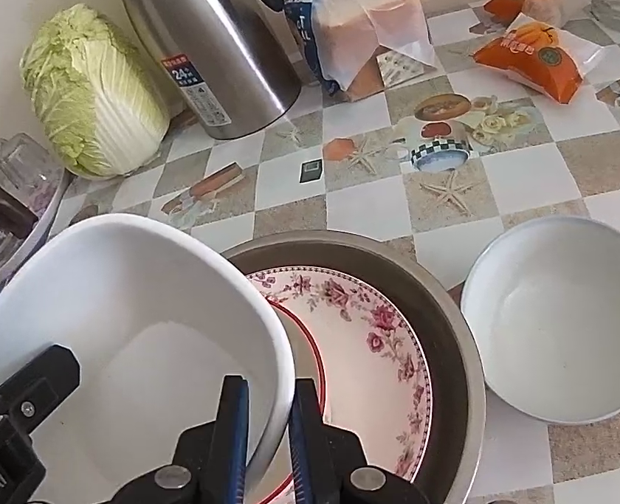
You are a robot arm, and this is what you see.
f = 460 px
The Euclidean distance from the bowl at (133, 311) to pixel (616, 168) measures 338 millimeters.
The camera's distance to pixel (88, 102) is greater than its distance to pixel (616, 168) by 133 millimeters.
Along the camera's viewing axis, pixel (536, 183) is 308 millimeters out.
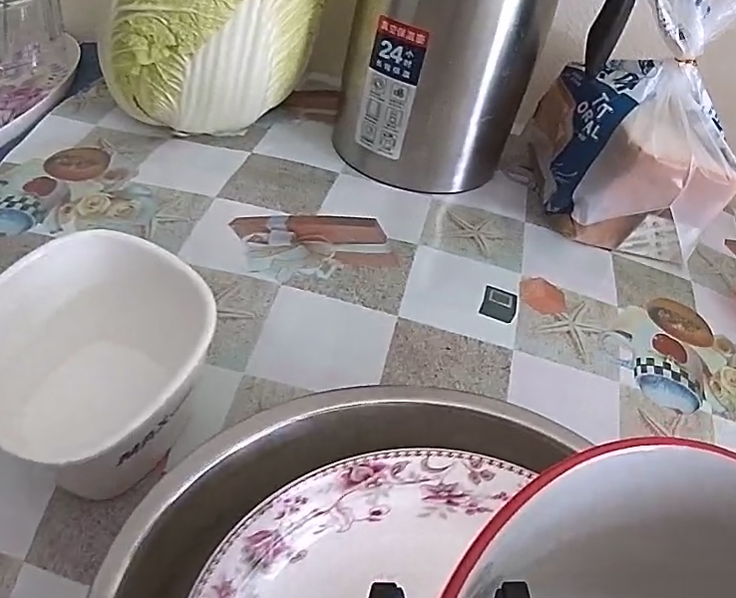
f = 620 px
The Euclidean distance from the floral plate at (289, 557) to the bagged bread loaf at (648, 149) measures 303 millimeters.
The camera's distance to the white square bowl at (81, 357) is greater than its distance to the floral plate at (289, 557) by 90 millimeters.
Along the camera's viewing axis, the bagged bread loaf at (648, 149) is 338 millimeters out.
